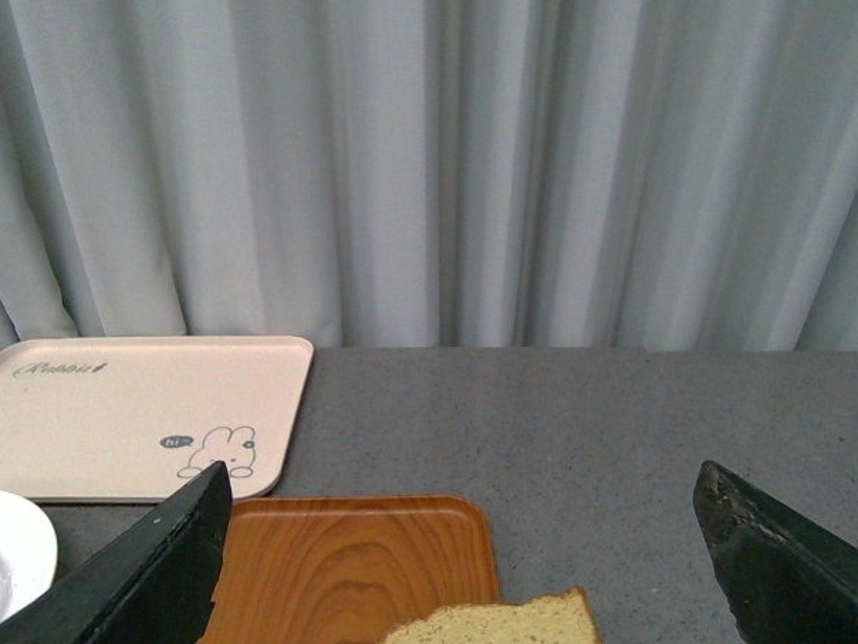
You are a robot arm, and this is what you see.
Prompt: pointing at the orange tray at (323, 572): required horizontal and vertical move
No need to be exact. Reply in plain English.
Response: 69 millimetres to the left and 284 millimetres down should do it.

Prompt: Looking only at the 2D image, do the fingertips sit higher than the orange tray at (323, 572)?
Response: Yes.

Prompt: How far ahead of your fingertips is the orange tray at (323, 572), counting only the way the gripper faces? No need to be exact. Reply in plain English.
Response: 203 millimetres.

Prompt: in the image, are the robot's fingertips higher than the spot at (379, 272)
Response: No.

